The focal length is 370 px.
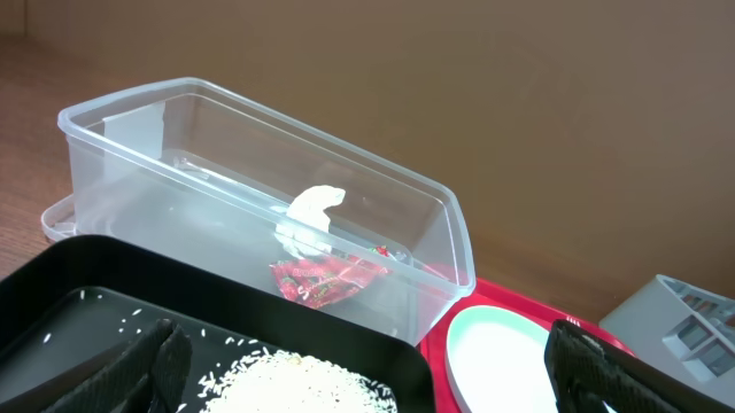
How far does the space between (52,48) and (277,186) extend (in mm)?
445

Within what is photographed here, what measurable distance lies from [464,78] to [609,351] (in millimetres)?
524

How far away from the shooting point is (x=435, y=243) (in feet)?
1.240

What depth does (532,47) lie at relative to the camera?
515 millimetres

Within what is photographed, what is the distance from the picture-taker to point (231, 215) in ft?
0.834

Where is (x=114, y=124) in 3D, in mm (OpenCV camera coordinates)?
(-203, -67, 295)

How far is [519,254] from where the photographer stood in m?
0.617

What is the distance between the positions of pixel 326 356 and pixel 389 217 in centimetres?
19.1

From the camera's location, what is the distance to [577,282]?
2.008ft

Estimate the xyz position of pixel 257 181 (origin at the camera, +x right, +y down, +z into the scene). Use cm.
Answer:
(-13.0, -3.0, 43.5)

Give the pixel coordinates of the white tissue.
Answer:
(310, 218)

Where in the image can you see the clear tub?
(230, 149)

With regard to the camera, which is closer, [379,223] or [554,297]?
[379,223]

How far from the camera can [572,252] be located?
66.1 centimetres

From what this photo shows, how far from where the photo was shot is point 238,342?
273 millimetres

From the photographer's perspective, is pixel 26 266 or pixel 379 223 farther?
pixel 379 223

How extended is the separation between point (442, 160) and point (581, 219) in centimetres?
26.4

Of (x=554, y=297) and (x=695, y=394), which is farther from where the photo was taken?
(x=554, y=297)

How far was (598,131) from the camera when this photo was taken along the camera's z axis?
1.835ft
